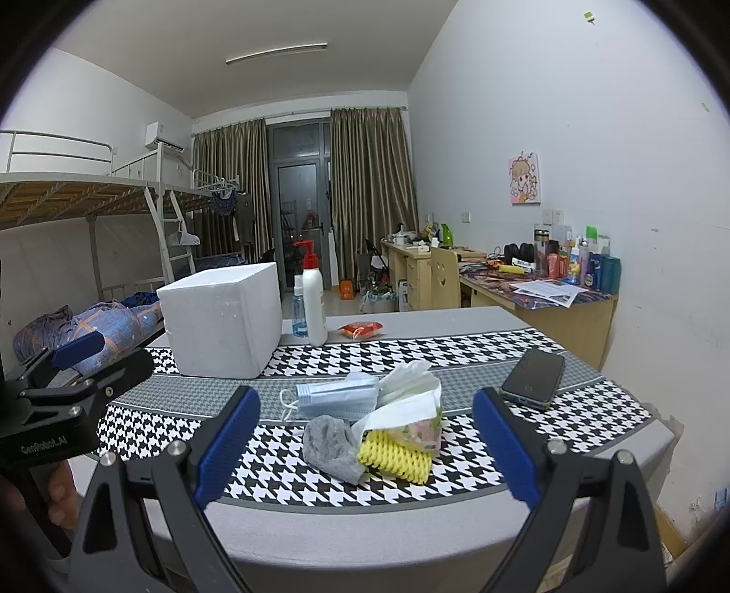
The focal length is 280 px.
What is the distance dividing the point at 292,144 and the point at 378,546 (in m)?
4.495

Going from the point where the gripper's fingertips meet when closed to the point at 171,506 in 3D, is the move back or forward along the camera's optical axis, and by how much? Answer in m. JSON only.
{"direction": "back", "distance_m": 0.085}

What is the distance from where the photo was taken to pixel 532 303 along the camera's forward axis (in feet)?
2.391

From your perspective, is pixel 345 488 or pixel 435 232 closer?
pixel 345 488

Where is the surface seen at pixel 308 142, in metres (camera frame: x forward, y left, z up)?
(3.597, 0.850, 2.535)

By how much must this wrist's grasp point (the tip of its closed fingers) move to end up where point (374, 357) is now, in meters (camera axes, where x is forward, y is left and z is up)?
(0.349, -0.015, -0.044)

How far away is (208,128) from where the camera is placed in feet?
10.445

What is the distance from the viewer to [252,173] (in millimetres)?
3468

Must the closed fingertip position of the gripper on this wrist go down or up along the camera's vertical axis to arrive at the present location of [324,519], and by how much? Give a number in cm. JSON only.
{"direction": "down", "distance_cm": 13.9}

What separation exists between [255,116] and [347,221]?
88.79 inches

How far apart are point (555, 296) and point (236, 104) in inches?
182.26

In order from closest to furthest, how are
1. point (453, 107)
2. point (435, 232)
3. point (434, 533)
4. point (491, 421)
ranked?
point (491, 421) → point (434, 533) → point (453, 107) → point (435, 232)

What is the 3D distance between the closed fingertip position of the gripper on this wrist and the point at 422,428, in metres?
0.148

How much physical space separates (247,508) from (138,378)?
0.528ft

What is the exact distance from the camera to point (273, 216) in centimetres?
382.1

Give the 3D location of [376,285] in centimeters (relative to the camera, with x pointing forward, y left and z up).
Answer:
(314.0, -12.7, 28.7)

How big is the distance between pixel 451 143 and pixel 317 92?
2445 millimetres

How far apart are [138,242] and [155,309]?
1.525 metres

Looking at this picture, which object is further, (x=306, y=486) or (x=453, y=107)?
(x=453, y=107)

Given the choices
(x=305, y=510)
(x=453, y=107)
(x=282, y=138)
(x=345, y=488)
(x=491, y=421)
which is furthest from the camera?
(x=282, y=138)

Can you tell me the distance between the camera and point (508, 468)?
7.4 centimetres

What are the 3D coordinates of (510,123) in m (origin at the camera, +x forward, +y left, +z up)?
(1.301, -0.918, 1.184)

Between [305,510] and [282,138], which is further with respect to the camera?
[282,138]

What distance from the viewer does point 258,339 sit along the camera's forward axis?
431 millimetres

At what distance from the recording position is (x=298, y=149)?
3.620m

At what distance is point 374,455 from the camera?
229 mm

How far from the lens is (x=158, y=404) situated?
12.90 inches
